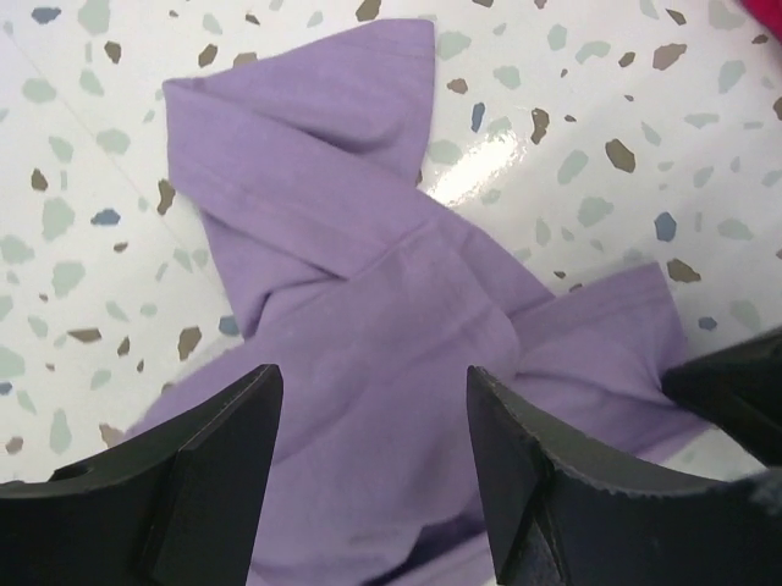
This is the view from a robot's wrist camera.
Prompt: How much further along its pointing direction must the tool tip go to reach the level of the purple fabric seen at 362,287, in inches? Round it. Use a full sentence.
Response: Measured along the approach axis, the fingertips are short of the purple fabric seen at 362,287 by 3 in.

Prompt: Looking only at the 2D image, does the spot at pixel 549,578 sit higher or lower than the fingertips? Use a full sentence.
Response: In the 2D image, the spot at pixel 549,578 appears lower than the fingertips.

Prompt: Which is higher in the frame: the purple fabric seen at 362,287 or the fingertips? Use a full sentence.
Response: In the frame, the purple fabric seen at 362,287 appears higher than the fingertips.

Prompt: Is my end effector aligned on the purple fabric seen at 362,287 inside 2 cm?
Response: no

